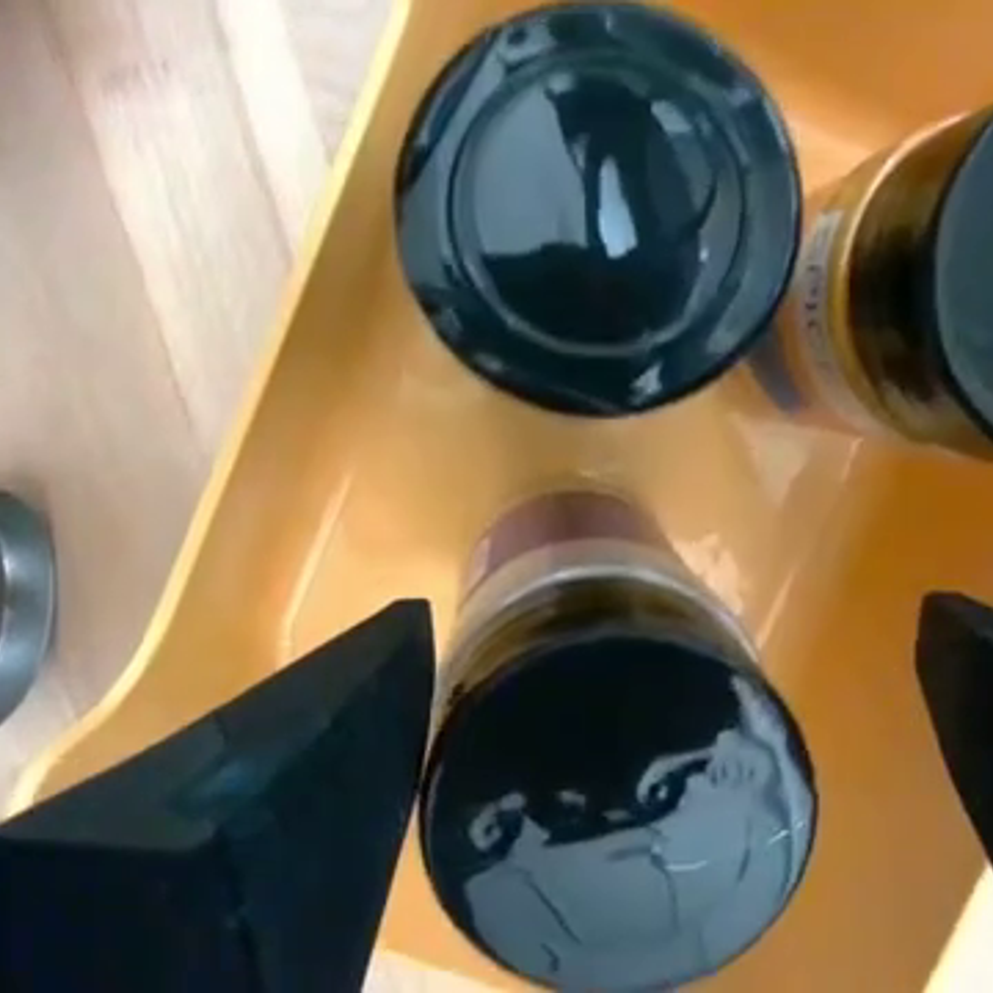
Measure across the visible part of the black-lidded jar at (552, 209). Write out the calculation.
Real size ≈ 4.4 cm
Edge pixels: (398, 209), (798, 209)
Apparent size = 798 − 398 = 400 px
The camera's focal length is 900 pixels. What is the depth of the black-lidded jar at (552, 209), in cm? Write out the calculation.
Depth = focal length × real size ÷ apparent size = 900 × 4.4 ÷ 400 = 9.9 cm
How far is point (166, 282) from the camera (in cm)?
19.7
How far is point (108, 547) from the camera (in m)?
0.204
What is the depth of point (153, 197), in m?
0.195
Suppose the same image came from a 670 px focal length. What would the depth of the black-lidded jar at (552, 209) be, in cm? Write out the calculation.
Depth = focal length × real size ÷ apparent size = 670 × 4.4 ÷ 400 = 7.4 cm
